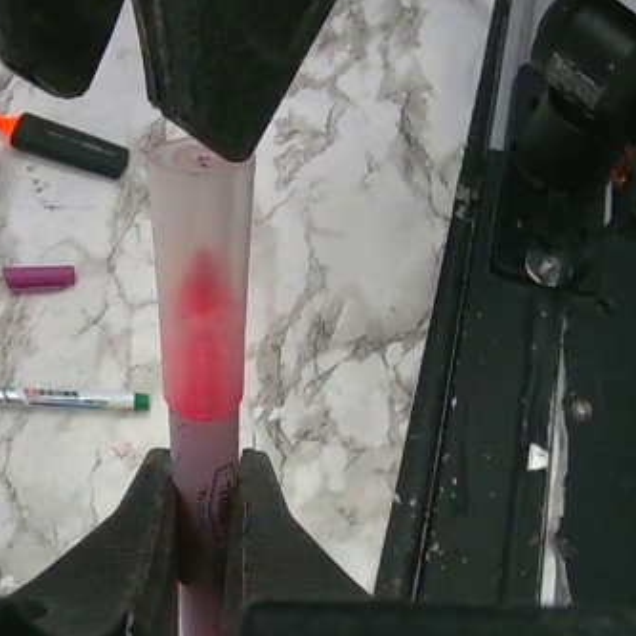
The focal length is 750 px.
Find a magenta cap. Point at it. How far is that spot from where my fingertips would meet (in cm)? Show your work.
Where the fingertips would meet: at (214, 469), depth ≈ 14.9 cm
Magenta cap: at (20, 277), depth ≈ 44.0 cm
Ahead = object depth - fingertip depth = 44.0 - 14.9 = 29.1 cm
Right of the fingertips ≈ -12.8 cm
Down from the fingertips ≈ -7.5 cm
Total distance = sqrt(ahead^2 + right^2 + down^2) = sqrt(29.1^2 + (-12.8)^2 + (-7.5)^2) = 32.7 cm
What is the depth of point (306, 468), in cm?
40.9
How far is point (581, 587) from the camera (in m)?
0.388
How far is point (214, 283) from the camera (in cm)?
9.9
